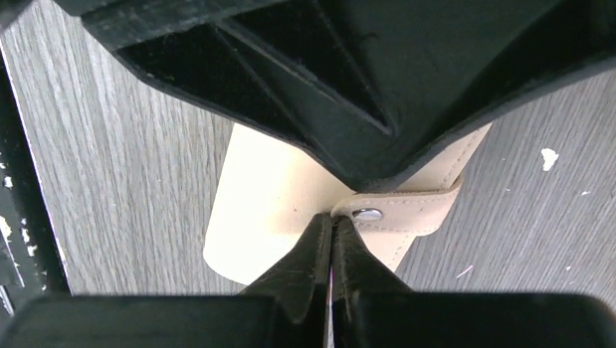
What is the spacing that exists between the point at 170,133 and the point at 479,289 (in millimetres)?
155

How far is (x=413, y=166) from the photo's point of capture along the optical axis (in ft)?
0.309

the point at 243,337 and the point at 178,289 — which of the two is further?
the point at 178,289

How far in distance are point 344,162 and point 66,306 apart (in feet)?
0.246

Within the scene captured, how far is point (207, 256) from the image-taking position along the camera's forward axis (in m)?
0.165

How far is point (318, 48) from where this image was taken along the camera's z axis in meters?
0.066

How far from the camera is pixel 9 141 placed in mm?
155

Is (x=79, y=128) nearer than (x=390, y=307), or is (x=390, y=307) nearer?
(x=390, y=307)

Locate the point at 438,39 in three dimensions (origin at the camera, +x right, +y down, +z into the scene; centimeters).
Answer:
(1.9, -1.9, 6.0)

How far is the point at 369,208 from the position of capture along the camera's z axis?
0.140m

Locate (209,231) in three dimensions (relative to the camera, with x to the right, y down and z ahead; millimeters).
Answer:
(-36, 21, 163)

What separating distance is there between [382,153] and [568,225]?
13.2cm

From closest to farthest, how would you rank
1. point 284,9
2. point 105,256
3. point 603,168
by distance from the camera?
point 284,9 → point 603,168 → point 105,256

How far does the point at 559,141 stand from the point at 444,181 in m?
0.055

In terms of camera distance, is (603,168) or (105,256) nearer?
(603,168)

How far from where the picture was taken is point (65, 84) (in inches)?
5.61

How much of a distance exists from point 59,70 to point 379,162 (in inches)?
4.25

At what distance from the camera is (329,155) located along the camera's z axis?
0.103 meters

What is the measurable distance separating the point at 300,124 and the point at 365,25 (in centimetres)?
3.4

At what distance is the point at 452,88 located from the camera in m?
0.068

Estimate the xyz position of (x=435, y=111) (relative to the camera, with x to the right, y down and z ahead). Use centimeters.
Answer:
(2.3, -1.1, 7.5)

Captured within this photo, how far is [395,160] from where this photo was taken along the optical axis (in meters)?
0.095

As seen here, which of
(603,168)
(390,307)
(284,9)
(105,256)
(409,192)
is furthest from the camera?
(105,256)
